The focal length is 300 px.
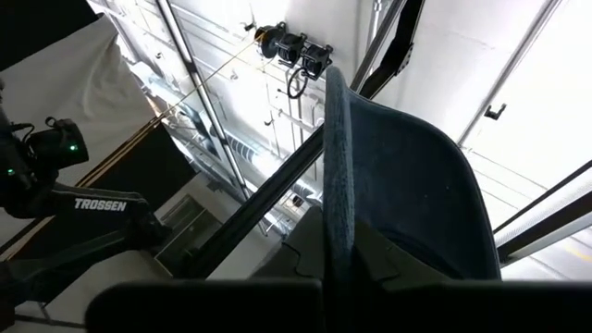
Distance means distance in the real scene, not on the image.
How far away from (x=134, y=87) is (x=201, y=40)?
1631 millimetres

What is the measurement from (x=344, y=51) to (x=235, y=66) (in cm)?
149.0

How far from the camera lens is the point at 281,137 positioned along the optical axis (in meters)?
3.882

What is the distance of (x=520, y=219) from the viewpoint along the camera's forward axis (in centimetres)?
155.3

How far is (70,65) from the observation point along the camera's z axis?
66.12 inches

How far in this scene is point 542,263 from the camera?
8.333 ft

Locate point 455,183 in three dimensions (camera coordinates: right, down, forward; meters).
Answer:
(0.090, 0.009, 0.168)

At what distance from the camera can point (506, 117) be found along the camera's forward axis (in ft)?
6.530

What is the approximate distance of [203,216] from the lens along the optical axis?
5.732m

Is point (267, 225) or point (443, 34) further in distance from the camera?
point (267, 225)

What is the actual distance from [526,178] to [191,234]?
5173 millimetres

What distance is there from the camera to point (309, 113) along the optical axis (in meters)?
3.217

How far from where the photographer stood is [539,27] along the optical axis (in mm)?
1533

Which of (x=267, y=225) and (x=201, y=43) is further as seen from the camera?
(x=267, y=225)

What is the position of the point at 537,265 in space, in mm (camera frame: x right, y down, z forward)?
(2088, 846, 2564)

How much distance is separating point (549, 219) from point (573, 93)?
2.580 feet

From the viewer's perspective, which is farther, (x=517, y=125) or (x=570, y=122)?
(x=517, y=125)

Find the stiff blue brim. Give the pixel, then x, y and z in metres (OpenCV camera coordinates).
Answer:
(388, 203), at (0.050, 0.019, 0.163)
